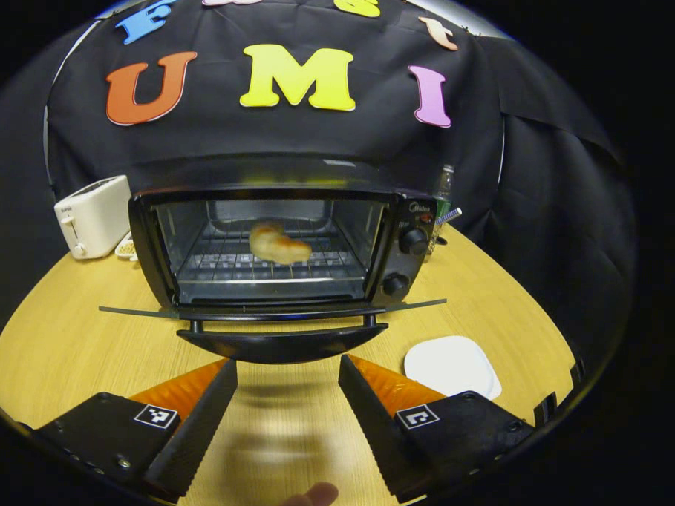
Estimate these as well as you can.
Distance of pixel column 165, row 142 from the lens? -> 44.9 centimeters.
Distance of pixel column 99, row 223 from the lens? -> 27.8 centimeters.
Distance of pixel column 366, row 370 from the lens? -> 12.8 centimeters.
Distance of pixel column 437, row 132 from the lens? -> 65.3 centimeters.
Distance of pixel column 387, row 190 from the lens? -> 22.3 centimeters.
